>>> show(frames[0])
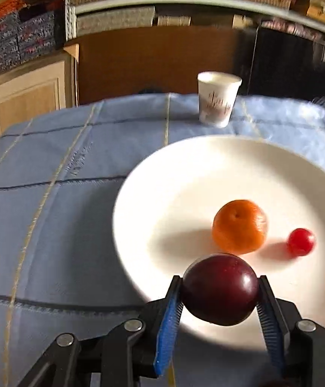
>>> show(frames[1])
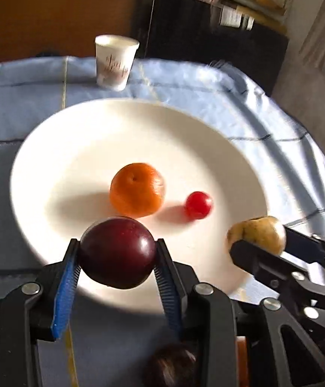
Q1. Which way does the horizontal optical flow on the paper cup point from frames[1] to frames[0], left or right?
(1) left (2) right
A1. 2

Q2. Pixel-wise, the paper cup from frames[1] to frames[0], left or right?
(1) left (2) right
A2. 2

